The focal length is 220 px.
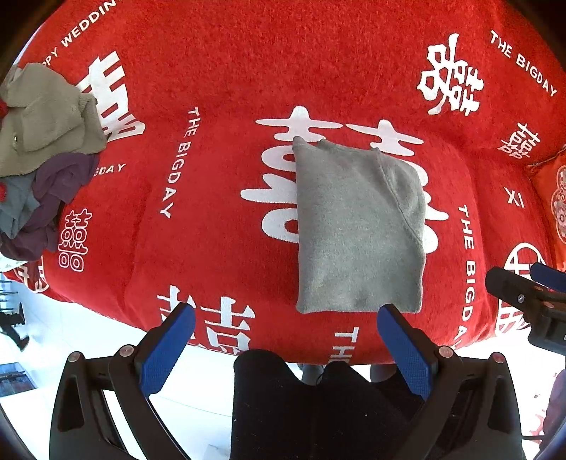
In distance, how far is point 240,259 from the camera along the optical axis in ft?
1.203

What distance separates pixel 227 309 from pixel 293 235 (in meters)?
0.166

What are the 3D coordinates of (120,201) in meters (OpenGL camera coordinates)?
(-0.361, 0.082, -0.382)

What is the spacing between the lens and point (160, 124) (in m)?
0.408

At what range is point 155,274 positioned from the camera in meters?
0.371

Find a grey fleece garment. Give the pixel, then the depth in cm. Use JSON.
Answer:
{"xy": [357, 230], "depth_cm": 29.7}

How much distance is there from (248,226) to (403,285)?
0.266 meters

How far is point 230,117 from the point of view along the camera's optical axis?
1.364ft

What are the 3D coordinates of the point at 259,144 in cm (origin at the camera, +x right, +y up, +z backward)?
(-5.2, 18.9, -41.1)

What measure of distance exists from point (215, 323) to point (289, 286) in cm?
14.7

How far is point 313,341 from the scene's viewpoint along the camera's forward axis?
343 mm

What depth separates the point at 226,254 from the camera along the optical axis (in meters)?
0.369

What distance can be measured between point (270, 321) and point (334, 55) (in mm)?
438

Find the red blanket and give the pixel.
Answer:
(226, 71)

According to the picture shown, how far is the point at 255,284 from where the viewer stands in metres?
0.354

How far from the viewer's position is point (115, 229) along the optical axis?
37.6 centimetres
